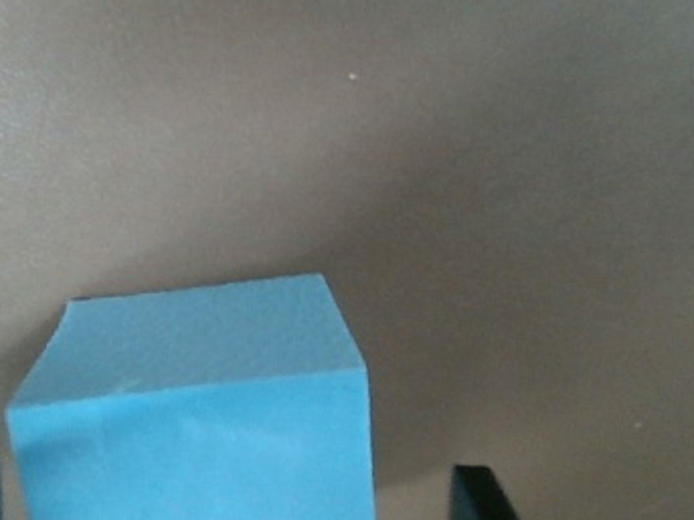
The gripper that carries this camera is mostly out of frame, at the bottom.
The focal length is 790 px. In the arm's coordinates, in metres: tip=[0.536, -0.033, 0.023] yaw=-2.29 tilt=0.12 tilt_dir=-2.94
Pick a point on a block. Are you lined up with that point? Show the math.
Block: pixel (197, 512)
Going straight down, the gripper lands at: (226, 511)
Gap right in the picture ~ -0.005 m
Gap up in the picture ~ 0.019 m
Picture right, in the arm's axes = (cos(yaw), sin(yaw)) = (cos(-2.29), sin(-2.29)) = (-0.659, -0.752)
Picture up, in the arm's axes = (-sin(yaw), cos(yaw)) = (0.752, -0.659)
Move = gap right * picture right + gap up * picture up = -0.005 * (-0.659, -0.752) + 0.019 * (0.752, -0.659) = (0.018, -0.009) m
New position = tip + move = (0.536, -0.033) + (0.018, -0.009) = (0.554, -0.042) m
Length of the move = sqrt(0.018**2 + (-0.009)**2) = 0.02012 m
Lined up (within 0.02 m)? 0.02012 >= 0.02, so no
